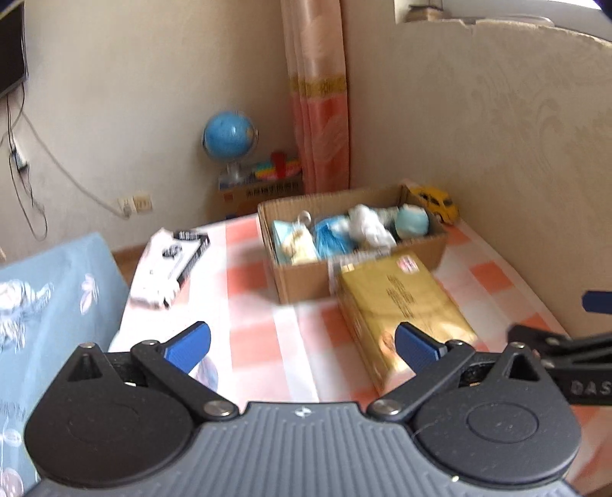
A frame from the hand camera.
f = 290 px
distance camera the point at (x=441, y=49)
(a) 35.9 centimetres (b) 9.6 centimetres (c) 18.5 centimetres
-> a
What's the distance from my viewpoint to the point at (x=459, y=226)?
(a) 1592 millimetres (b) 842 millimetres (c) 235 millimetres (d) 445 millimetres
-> d
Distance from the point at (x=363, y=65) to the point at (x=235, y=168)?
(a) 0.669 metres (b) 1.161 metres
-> a
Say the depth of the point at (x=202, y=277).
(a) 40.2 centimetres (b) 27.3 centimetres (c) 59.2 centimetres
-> a
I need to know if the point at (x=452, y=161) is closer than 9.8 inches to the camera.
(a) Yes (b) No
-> b
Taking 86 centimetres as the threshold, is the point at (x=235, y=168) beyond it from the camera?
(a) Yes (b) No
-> a
